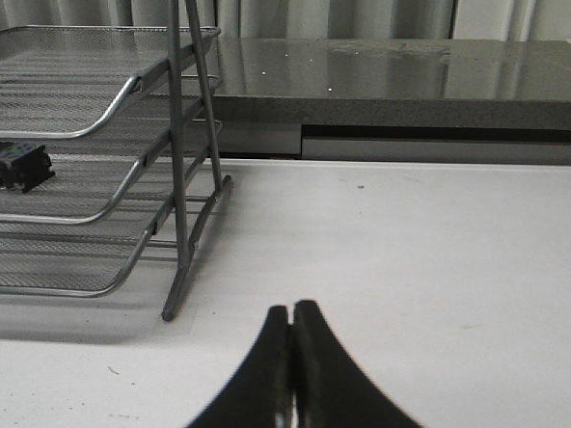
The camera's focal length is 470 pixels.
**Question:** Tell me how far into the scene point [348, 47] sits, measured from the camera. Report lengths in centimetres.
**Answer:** 103.7 cm

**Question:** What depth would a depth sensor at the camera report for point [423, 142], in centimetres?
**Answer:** 67.1 cm

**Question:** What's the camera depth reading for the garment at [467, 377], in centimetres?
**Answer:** Not visible

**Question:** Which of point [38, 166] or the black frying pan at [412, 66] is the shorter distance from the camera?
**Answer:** Can't see any black frying pan

